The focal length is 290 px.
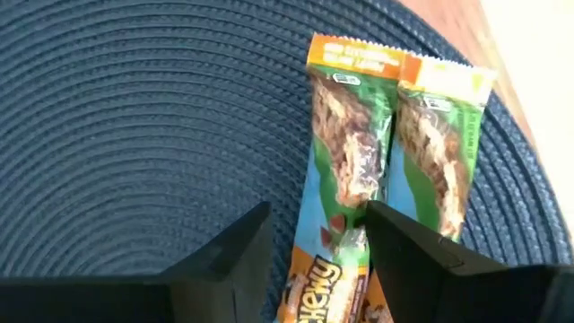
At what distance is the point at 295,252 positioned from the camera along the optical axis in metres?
0.114

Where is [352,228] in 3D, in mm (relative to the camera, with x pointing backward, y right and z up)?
(-107, 22, -25)

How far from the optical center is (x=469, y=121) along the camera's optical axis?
0.323ft

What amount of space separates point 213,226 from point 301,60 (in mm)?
81

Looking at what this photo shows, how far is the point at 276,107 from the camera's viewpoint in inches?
4.95

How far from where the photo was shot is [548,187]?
11.8 cm

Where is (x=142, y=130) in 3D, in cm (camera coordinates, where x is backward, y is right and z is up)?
(-12.9, -6.7, 1.4)

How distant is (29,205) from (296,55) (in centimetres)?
13.9

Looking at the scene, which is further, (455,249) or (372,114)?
(372,114)

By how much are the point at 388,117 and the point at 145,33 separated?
10.7 centimetres

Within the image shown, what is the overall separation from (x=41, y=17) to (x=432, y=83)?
0.533ft

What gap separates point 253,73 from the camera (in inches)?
4.95

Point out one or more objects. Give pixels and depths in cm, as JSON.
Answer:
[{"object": "bar", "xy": [345, 180], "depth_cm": 10.5}]

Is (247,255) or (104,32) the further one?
(104,32)

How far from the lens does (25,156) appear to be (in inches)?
5.15

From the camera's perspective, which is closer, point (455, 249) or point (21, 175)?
point (455, 249)

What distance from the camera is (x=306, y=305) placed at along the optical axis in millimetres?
111

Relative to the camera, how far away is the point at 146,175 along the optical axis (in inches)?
5.12
